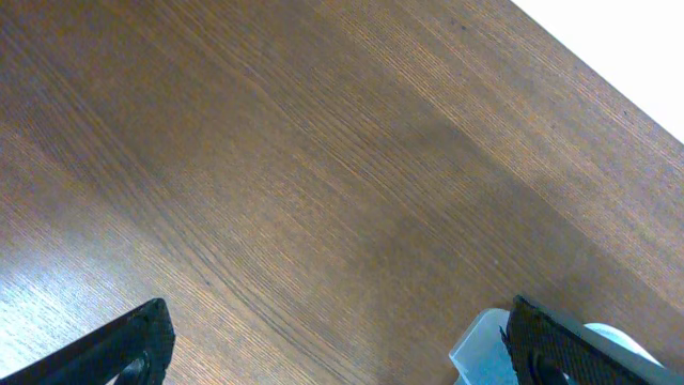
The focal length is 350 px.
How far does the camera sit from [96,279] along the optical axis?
0.319 meters

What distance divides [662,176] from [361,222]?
32.4 centimetres

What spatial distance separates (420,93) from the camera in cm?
35.3

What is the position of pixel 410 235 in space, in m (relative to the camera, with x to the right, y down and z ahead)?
(0.066, 0.042, 0.341)

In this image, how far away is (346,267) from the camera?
33.5 cm

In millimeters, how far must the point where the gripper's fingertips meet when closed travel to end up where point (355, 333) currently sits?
256

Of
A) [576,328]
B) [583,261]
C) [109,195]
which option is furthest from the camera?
[583,261]

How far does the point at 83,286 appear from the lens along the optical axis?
318mm

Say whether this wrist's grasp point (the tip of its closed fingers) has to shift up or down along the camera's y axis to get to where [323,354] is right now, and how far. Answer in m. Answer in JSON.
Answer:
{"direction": "down", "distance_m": 0.119}

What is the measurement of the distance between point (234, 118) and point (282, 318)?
0.198m

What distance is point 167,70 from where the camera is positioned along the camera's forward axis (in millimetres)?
337

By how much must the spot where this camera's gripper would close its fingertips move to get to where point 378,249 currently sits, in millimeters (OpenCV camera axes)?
(35, 21, 243)

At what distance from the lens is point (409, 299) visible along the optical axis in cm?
33.6

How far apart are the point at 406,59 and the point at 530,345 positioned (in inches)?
12.69

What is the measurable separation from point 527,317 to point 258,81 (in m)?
0.321

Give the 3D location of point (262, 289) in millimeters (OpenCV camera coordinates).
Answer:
(-77, 91, 328)

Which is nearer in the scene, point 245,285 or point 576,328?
point 576,328

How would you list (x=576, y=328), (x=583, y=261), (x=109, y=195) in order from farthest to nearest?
(x=583, y=261)
(x=109, y=195)
(x=576, y=328)

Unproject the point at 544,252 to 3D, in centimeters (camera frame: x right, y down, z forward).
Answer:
(20.3, 6.0, 34.9)

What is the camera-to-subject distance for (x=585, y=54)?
14.37 inches

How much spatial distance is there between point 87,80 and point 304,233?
256mm

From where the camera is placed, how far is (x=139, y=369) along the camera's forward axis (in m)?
0.081

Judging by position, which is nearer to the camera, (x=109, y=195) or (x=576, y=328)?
(x=576, y=328)

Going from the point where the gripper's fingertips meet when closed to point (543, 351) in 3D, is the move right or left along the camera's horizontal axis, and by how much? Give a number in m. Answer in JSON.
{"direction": "right", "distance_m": 0.047}

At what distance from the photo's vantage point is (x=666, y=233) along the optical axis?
0.360m

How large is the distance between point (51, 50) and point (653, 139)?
0.618 metres

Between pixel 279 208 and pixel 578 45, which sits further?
pixel 578 45
